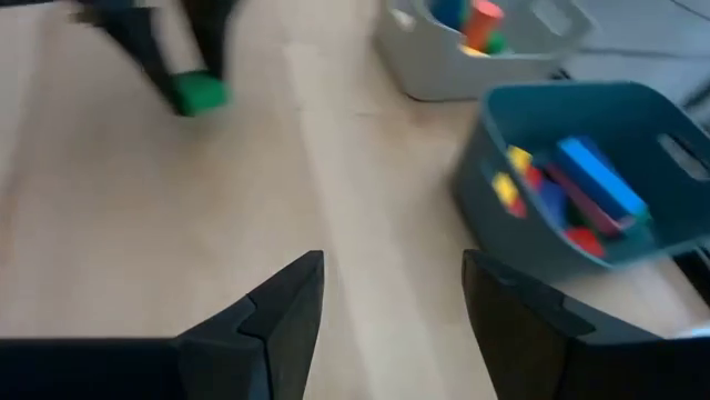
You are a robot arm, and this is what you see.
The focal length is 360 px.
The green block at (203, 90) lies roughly twenty-one centimetres from the fingertips.
